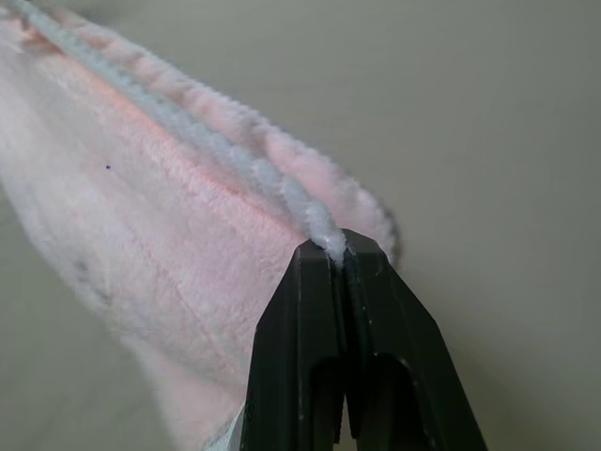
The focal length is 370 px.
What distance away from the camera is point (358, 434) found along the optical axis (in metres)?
0.066

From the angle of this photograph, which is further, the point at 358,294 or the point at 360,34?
the point at 360,34

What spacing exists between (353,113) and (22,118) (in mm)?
196

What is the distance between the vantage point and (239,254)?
0.119m

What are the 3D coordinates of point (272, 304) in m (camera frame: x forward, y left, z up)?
(0.070, 0.005, -0.015)

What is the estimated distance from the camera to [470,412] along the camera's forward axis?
0.055 metres

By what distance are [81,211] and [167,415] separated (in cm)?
10.0

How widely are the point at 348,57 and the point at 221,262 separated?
0.211 meters

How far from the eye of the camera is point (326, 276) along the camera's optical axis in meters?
0.072

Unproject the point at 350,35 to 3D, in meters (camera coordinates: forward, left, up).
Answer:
(0.290, -0.042, 0.148)

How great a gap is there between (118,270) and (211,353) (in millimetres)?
55

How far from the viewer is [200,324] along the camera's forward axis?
0.397 feet

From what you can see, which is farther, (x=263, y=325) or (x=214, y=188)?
(x=214, y=188)

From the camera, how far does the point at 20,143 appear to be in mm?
207

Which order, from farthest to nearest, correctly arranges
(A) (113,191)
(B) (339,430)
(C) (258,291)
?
(A) (113,191), (C) (258,291), (B) (339,430)

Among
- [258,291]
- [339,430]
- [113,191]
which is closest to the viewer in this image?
[339,430]

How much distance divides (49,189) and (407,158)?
186 millimetres

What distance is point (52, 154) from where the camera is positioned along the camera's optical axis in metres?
0.195

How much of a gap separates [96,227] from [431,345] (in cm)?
14.8

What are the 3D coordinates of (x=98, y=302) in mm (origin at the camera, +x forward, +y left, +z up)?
(147, 80, -31)

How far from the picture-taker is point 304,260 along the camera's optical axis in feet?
0.250

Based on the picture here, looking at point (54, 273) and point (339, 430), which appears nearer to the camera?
point (339, 430)

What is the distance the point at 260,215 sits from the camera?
118mm
